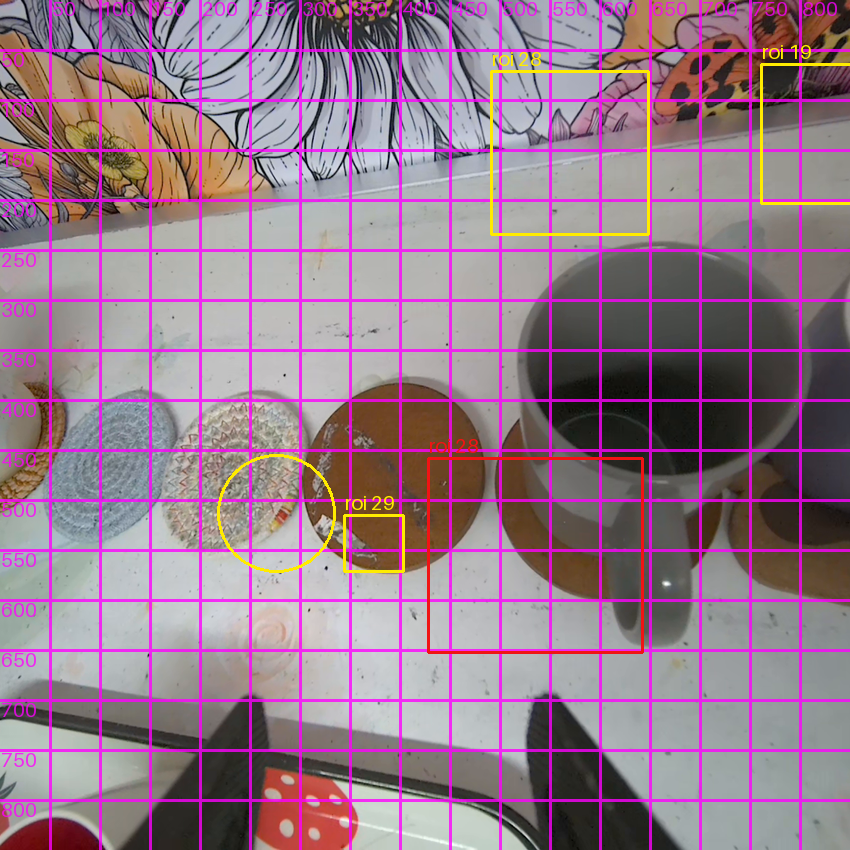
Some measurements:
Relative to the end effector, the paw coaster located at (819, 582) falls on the right.
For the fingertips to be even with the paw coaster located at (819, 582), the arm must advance 10.4 cm.
